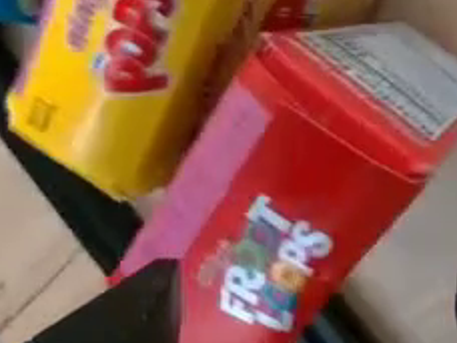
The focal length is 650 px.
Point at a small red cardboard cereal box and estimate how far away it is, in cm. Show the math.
Position in the image: (293, 223)
Opposite edges: (207, 121), (369, 249)
Span in the image = sqrt((369 - 207)^2 + (249 - 121)^2) = 206 px
Real span: about 4.0 cm
Distance from the camera = focal length * real span / span in the image = 650 * 4.0 / 206 = 12.6 cm
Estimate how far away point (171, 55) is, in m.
0.13
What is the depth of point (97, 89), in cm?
13.1
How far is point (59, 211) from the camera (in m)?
0.29
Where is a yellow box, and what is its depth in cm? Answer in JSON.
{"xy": [149, 13], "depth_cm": 12.4}
